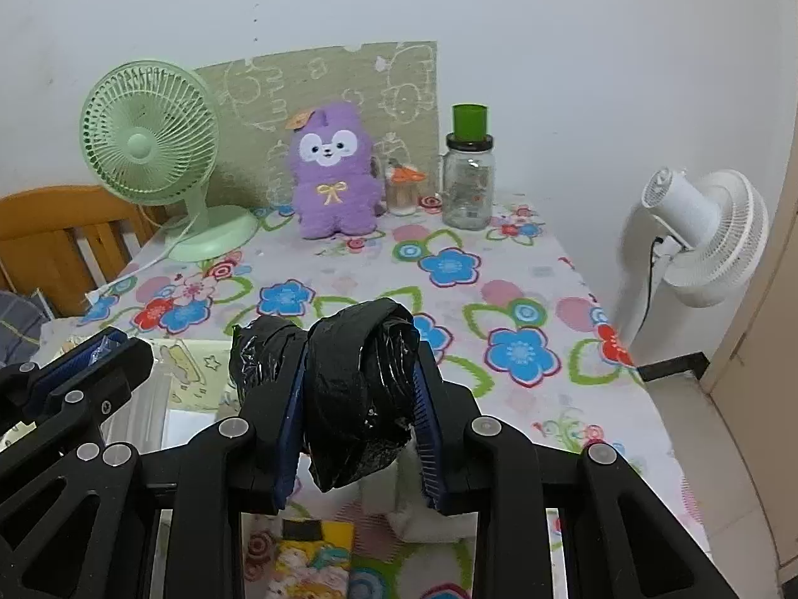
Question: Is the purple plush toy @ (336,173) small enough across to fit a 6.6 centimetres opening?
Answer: Nope.

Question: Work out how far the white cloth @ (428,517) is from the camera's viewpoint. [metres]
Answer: 0.219 metres.

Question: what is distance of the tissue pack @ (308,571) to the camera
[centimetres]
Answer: 18.9 centimetres.

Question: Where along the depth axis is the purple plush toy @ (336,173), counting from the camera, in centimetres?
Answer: 58.1 centimetres.

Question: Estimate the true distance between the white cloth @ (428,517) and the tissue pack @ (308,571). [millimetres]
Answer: 90 millimetres.

